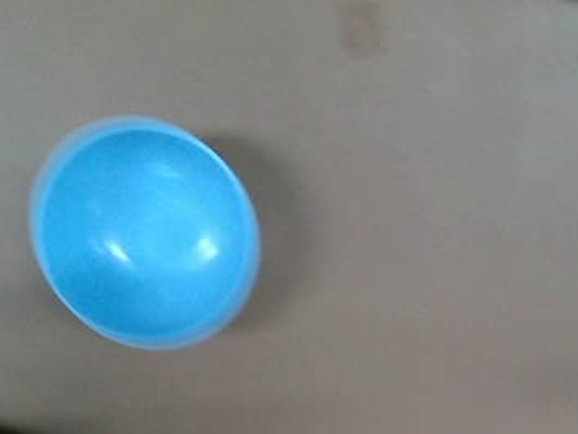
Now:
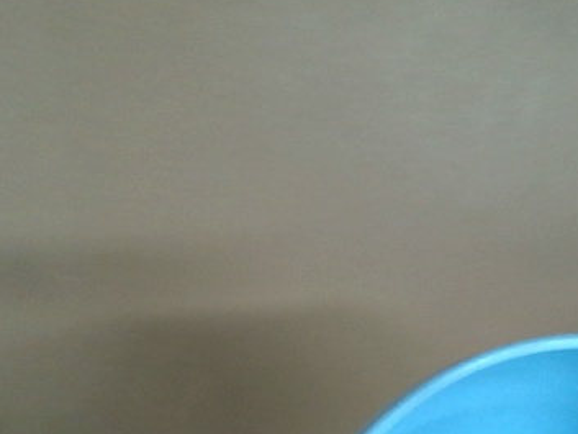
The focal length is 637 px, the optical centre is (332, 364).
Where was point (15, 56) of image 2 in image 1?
[486, 137]
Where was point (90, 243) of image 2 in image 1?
[521, 272]
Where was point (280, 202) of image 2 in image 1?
out of view
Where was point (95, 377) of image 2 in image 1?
[511, 375]
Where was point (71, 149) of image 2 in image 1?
[516, 202]
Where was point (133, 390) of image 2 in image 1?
[538, 385]
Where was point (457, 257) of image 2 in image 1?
out of view
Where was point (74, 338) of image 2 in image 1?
[499, 345]
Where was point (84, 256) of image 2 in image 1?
[515, 282]
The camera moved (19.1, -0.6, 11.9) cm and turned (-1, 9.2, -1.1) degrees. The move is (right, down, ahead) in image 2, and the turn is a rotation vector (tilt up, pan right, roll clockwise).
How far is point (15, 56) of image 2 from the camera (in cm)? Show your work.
In image 1: (486, 137)
Lens distortion: small
With the camera's turn undone = (486, 137) rotated by (1, -9.2, 1.1) degrees = (386, 132)
Disparity in x = 386 - 15 = 371 px
Pixels from centre = 386 - 332 = 54 px
Depth = (focal length * move right - pixels from centre * move ahead) / disparity = (637 * 19.1 - 54 * 11.9) / 371 = (12166.7 - 642.6) / 371 = 11524.1 / 371 = 31.1 cm
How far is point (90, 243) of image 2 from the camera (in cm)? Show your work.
In image 1: (521, 272)
Lens distortion: small
With the camera's turn undone = (521, 272) rotated by (1, -9.2, 1.1) degrees = (416, 266)
Disparity in x = 416 - 90 = 326 px
Pixels from centre = 416 - 332 = 84 px
Depth = (focal length * move right - pixels from centre * move ahead) / disparity = (637 * 19.1 - 84 * 11.9) / 326 = (12166.7 - 999.6) / 326 = 11167.1 / 326 = 34.3 cm
